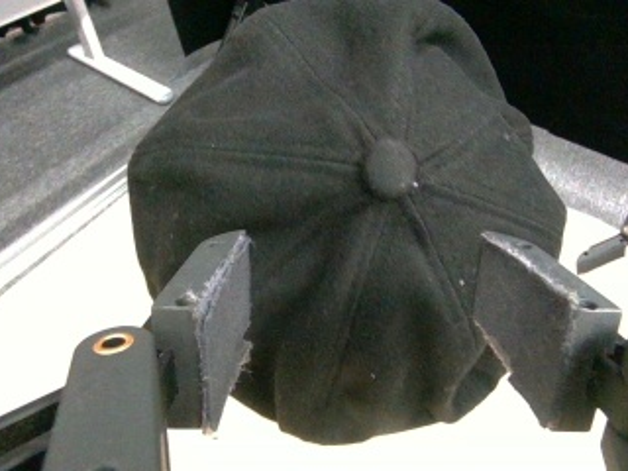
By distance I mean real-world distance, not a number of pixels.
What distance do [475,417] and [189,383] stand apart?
1.103 feet

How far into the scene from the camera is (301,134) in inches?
6.02

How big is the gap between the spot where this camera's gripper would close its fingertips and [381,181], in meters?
0.036

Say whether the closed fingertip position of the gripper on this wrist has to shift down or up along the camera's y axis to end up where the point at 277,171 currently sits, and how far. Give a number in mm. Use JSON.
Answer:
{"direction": "up", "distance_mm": 30}

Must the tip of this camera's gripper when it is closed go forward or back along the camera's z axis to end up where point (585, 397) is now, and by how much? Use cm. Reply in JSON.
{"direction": "back", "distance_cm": 4.1}

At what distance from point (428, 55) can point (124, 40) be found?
2028 mm

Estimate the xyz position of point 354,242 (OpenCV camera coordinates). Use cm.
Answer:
(1.4, 0.2, 15.0)

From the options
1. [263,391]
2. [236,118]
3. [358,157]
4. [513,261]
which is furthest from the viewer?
[263,391]

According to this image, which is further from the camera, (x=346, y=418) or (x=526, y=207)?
(x=346, y=418)

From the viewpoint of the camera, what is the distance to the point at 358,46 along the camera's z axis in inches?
6.38

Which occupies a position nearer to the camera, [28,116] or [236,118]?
[236,118]

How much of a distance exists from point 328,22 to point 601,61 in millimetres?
1303

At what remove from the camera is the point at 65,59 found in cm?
171.5

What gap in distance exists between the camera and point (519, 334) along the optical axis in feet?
0.276

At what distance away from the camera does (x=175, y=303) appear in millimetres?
70

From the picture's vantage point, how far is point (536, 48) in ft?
3.995

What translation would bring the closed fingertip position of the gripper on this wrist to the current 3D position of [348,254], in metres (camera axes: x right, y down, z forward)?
(0.000, -0.001, 0.039)

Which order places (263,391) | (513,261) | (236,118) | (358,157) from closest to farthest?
(513,261)
(358,157)
(236,118)
(263,391)

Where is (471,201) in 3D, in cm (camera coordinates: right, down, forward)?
(5.7, -1.2, 15.2)

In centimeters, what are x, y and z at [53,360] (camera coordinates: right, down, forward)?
(-21.3, 10.2, 35.3)

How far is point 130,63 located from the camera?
1739 mm

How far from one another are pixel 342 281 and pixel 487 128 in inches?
3.07

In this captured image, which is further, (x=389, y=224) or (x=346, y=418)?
(x=346, y=418)

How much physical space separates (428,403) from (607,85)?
1.355 meters

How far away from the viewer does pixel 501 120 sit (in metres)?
0.161

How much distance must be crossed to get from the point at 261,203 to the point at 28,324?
1.064 ft

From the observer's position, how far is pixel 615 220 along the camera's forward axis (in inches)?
48.66
